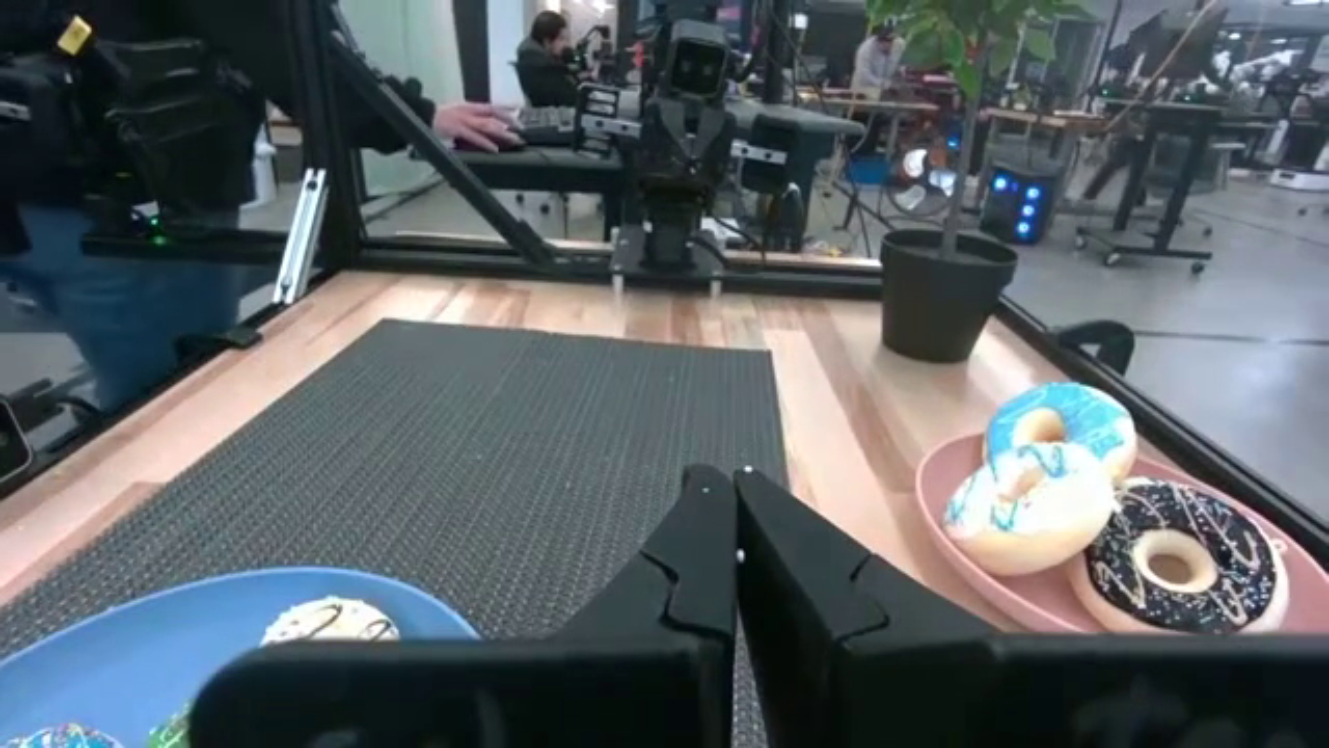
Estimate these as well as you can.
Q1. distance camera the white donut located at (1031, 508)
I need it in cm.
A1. 31.6 centimeters

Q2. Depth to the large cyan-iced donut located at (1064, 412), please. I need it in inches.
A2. 15.6 inches

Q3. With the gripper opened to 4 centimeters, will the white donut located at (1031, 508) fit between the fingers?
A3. No

